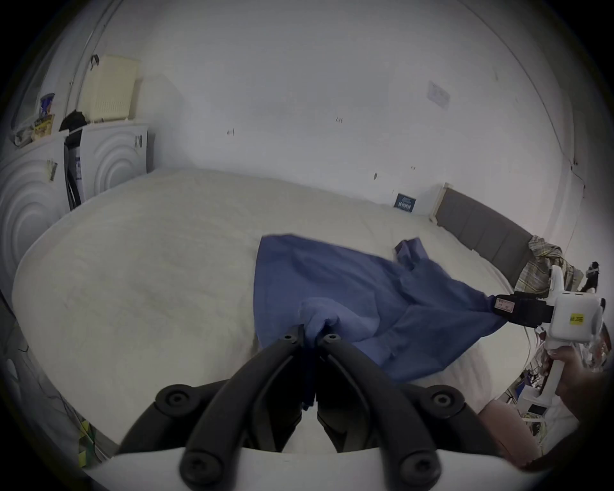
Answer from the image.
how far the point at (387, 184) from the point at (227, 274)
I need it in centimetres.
Measured in 3D, the distance from the point at (387, 184) to the point at (227, 274) is 121.2 cm.

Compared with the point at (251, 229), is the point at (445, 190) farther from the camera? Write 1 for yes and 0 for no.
1

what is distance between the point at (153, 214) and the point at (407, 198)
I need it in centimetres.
The Euclidean distance from the point at (153, 214) to the point at (407, 198) measures 147.3 cm.

